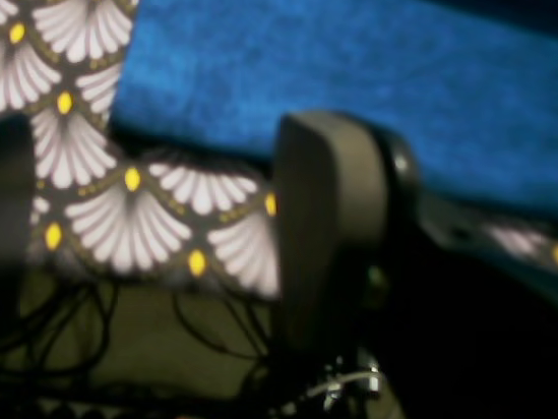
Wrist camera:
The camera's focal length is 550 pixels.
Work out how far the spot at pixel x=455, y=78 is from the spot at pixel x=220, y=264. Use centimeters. roughly 9.1 centimeters
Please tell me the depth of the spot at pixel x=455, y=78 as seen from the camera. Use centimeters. 17.7 centimeters, roughly.
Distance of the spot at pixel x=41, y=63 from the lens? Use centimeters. That's 15.4 centimeters.
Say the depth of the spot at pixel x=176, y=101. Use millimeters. Looks like 154 millimeters.
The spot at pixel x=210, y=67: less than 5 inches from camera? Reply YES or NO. NO
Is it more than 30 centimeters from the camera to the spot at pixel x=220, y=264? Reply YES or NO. NO
